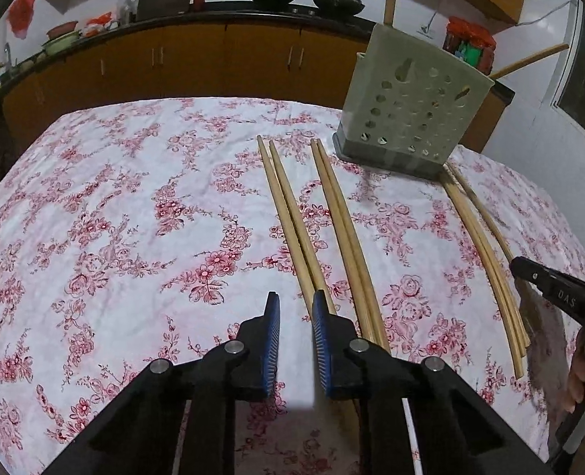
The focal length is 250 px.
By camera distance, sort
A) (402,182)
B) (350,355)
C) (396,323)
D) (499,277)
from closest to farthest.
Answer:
(350,355), (396,323), (499,277), (402,182)

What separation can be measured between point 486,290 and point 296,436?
7.45 inches

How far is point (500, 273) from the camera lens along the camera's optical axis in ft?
0.567

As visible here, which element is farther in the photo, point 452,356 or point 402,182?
point 402,182

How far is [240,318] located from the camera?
0.415ft

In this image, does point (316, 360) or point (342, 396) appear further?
point (316, 360)

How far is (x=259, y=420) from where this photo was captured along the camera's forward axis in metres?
0.094

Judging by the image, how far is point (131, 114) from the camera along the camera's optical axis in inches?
10.04

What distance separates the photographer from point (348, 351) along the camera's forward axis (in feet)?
0.248

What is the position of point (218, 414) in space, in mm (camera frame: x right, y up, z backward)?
(-18, -42, -46)

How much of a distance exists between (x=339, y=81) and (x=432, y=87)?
4.053ft

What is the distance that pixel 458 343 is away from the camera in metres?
0.131

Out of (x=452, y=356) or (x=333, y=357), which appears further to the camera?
(x=452, y=356)

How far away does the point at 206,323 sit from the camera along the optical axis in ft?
0.398

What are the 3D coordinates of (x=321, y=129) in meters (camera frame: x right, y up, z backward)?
(0.035, 0.131, -0.277)

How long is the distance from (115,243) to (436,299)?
22.8 cm

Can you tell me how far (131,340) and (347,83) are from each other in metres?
1.456

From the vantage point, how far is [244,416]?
0.308ft

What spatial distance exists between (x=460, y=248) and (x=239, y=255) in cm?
19.2

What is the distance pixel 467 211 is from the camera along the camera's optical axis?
0.732 ft

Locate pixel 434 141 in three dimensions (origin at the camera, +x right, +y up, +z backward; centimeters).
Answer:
(14.9, 10.1, -21.6)

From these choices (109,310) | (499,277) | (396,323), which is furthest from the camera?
(499,277)

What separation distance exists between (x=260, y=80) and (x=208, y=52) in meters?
0.333
